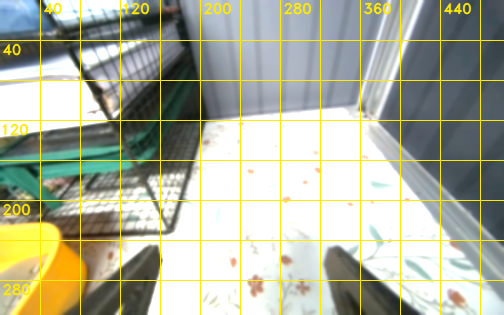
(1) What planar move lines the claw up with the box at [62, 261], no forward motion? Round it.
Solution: 17 centimetres to the left, then 7 centimetres down
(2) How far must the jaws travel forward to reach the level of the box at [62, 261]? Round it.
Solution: 4 centimetres
